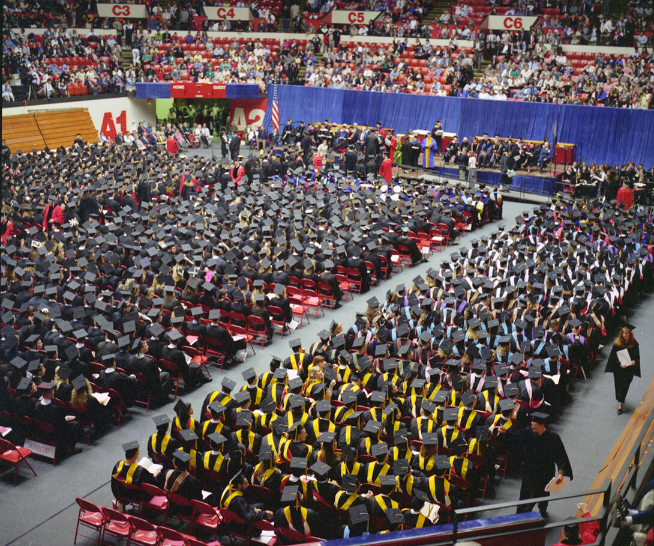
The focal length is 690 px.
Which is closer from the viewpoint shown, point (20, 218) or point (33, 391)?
point (33, 391)

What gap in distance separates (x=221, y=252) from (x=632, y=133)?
15.7 meters

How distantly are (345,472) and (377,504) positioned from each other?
0.59 meters

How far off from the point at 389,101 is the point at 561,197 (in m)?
11.0

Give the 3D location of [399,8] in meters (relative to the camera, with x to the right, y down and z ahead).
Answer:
(3.35, -12.24, 31.81)

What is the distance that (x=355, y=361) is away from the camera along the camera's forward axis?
8.86m

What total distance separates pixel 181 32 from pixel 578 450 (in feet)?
95.3

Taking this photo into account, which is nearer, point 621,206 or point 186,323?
point 186,323

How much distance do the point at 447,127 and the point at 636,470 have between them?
22.0 metres

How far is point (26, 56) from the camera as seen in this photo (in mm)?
25891

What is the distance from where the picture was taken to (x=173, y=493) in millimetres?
6645

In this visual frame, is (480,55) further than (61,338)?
Yes

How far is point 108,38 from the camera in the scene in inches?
1187

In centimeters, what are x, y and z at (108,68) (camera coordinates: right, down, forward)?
(-915, -856, 2872)

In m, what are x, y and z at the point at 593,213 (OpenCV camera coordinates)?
(6.30, -1.41, 16.23)

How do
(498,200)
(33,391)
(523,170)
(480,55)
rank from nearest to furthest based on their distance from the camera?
(33,391) → (498,200) → (523,170) → (480,55)

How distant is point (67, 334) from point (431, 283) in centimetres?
583

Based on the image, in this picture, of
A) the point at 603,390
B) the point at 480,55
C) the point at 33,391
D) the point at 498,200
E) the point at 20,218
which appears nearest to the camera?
the point at 33,391

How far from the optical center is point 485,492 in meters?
7.62

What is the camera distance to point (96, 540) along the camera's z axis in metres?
6.80

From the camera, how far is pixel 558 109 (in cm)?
2372

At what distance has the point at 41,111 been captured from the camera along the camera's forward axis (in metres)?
24.9

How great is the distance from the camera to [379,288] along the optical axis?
1399 centimetres
